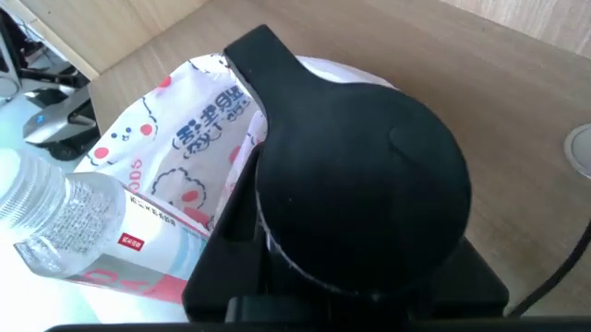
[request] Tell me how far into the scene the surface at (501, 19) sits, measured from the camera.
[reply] 33.8 centimetres
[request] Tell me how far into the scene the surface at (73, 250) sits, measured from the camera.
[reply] 14.3 centimetres
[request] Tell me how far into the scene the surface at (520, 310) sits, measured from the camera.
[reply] 21.1 centimetres
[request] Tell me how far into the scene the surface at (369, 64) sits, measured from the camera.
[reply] 38.7 centimetres
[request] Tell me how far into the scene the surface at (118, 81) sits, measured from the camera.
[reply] 52.4 centimetres
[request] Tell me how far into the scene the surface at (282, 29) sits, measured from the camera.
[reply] 48.0 centimetres
